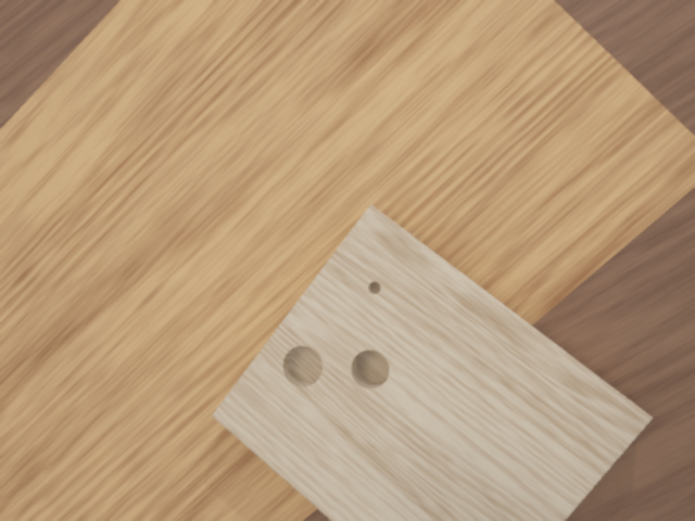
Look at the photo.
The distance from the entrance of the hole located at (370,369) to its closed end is 14 mm.
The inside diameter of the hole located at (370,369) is 17 mm.
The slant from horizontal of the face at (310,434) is 0 degrees.
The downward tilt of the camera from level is 79 degrees.
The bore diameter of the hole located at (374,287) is 6 mm.
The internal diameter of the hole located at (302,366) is 18 mm.
